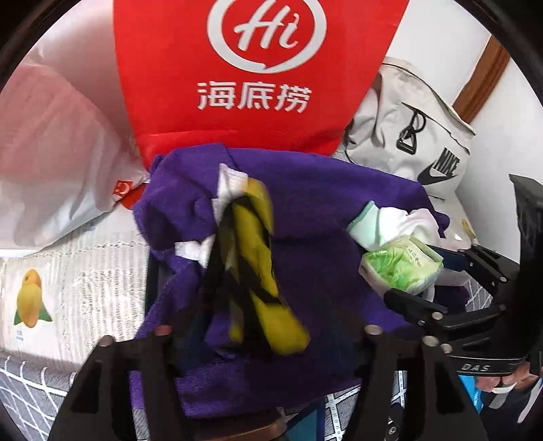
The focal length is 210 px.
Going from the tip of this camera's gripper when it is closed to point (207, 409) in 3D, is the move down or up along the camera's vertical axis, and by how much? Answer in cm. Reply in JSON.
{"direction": "down", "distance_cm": 6.5}

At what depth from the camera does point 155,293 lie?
12.0 centimetres

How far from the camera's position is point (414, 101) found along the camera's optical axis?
6.97 inches

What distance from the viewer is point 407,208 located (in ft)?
0.807

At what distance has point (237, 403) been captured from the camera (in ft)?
0.300

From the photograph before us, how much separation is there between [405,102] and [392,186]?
12.0cm

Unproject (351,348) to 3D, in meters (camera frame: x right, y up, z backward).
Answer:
(0.033, -0.044, -0.068)

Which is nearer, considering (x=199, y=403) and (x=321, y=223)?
(x=199, y=403)

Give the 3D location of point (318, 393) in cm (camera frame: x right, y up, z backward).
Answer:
(3.4, -10.4, -10.6)

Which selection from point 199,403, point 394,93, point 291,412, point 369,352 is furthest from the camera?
point 394,93

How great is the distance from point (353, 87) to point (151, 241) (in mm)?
216

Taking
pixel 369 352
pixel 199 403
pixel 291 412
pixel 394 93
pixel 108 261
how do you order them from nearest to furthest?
pixel 369 352 → pixel 199 403 → pixel 291 412 → pixel 108 261 → pixel 394 93

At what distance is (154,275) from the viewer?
4.94 inches

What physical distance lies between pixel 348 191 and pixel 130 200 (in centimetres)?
23.8

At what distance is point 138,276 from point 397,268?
22.3 cm

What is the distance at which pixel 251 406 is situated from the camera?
9.2 centimetres

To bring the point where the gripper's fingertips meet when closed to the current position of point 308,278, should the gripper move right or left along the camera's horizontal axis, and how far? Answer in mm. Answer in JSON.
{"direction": "right", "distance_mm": 35}

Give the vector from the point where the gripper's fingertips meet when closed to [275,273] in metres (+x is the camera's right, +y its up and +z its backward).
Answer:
(0.006, 0.004, -0.038)

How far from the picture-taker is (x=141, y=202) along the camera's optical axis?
4.96 inches

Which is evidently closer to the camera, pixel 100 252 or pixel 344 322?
pixel 344 322

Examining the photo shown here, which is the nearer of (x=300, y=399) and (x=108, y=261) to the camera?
(x=300, y=399)

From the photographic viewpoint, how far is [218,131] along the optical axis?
17.3 cm

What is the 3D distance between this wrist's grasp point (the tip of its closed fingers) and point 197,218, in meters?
0.083

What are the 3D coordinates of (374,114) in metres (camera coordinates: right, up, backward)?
(0.137, 0.155, -0.209)

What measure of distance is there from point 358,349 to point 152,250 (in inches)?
5.28

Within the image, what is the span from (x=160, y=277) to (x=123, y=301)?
2.10 inches

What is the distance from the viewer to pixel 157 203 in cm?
13.3
